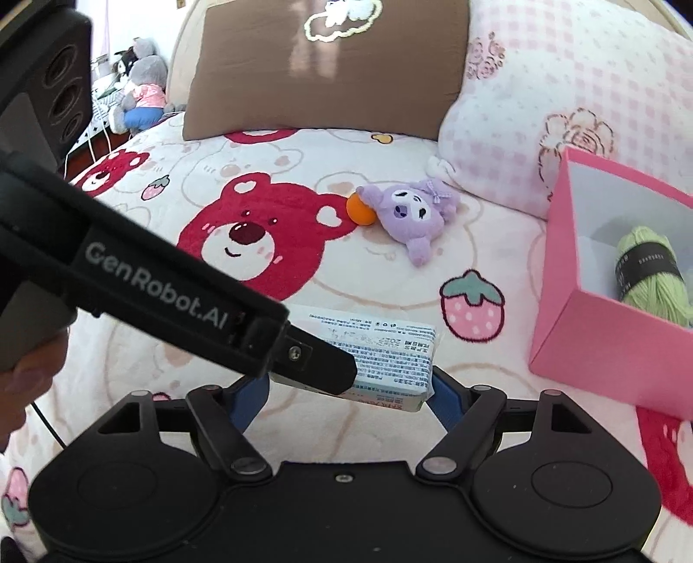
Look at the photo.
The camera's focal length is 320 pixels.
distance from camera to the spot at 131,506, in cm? 3.7 centimetres
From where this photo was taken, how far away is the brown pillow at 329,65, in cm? 42.9 centimetres
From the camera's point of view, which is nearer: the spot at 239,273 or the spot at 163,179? The spot at 239,273
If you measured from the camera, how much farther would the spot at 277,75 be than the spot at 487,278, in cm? 18.6 centimetres
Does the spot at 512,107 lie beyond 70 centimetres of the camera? No
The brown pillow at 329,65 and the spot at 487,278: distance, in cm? 42.3 centimetres
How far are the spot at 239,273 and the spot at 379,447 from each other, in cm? 23.4 centimetres
